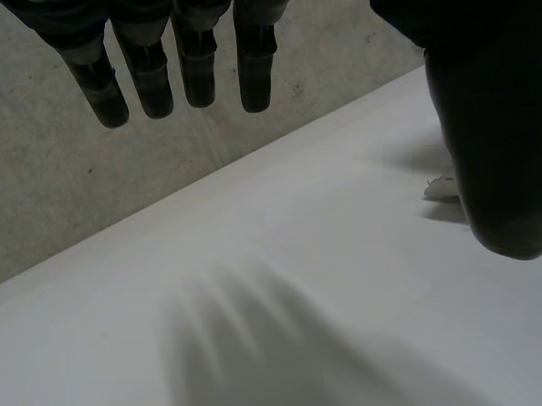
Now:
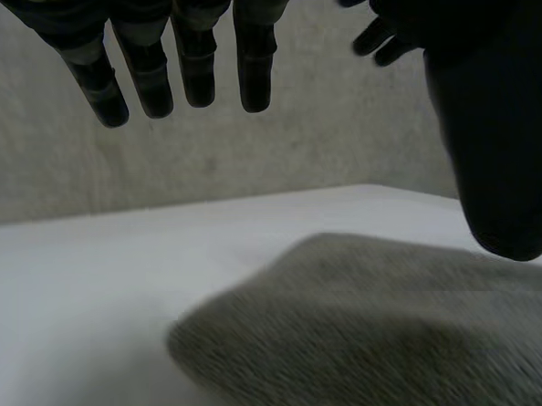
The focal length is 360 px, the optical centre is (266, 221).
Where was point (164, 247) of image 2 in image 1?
[302, 168]
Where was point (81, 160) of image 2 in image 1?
[193, 125]
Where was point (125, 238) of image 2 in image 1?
[262, 174]
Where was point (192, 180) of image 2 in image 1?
[287, 109]
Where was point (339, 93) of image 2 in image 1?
out of view
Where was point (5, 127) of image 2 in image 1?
[130, 119]
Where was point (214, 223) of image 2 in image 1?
[329, 137]
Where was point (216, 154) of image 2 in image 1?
[300, 77]
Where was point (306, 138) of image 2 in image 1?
[378, 27]
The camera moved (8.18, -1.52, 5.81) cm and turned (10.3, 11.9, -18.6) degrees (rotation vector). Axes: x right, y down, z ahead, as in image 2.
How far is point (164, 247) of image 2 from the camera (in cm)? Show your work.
Match in image 1: (302, 168)
Lens distortion: small
Without the rotation = (302, 168) rotated by (-10.3, -11.9, 18.6) degrees = (233, 234)
Disparity in x = 233 - 164 = 69 px
Pixels from centre = 233 - 266 = -33 px
Depth = (focal length × move right - pixels from centre × move ahead) / disparity = (360 × 8.18 - (-33) × 5.81) / 69 = (2944.8 - (-191.73)) / 69 = 3136.53 / 69 = 45.5 cm
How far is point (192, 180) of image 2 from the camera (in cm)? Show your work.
Match in image 1: (287, 109)
Lens distortion: small
Without the rotation = (287, 109) rotated by (-10.3, -11.9, 18.6) degrees = (237, 176)
Disparity in x = 237 - 192 = 45 px
Pixels from centre = 237 - 266 = -29 px
Depth = (focal length × move right - pixels from centre × move ahead) / disparity = (360 × 8.18 - (-29) × 5.81) / 45 = (2944.8 - (-168.49)) / 45 = 3113.29 / 45 = 69.2 cm
